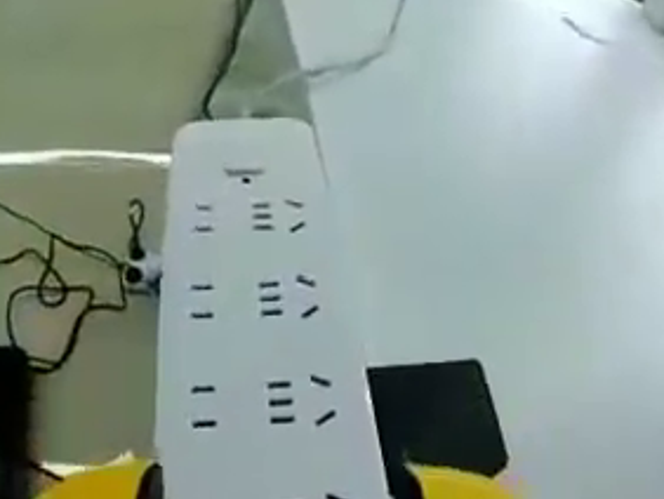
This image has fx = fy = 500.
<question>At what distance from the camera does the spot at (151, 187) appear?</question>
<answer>48.0 inches</answer>
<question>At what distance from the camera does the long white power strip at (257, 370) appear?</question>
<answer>6.4 inches</answer>
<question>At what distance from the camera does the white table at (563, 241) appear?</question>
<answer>10.8 inches</answer>
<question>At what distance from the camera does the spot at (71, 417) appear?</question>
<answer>31.6 inches</answer>
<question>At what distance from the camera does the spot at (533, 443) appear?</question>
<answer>7.2 inches</answer>
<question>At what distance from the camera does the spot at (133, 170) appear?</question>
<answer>48.7 inches</answer>
